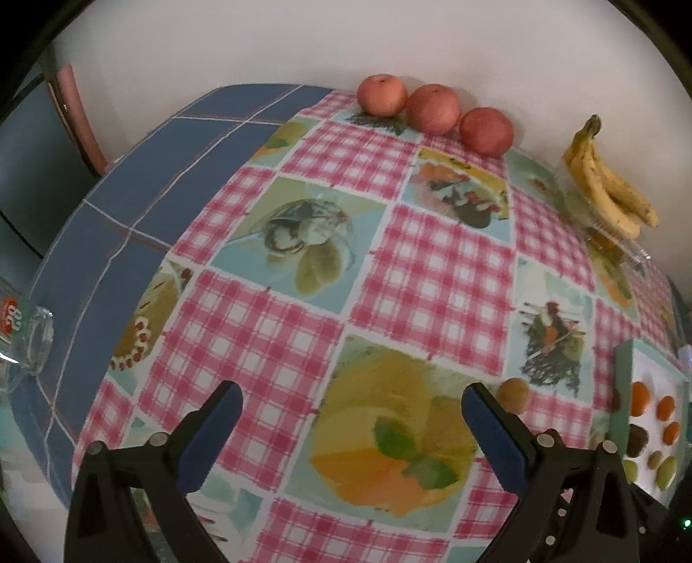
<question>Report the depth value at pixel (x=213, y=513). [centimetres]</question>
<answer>11.7 cm.</answer>
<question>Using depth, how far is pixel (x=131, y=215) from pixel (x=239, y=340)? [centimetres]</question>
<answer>21.9 cm.</answer>
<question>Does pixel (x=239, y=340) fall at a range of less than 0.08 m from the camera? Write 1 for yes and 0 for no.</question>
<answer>0</answer>
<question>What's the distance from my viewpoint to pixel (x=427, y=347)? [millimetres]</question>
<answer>176 mm.</answer>
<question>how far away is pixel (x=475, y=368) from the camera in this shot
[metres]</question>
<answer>0.172 m.</answer>
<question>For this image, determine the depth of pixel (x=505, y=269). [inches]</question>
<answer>8.1 in.</answer>
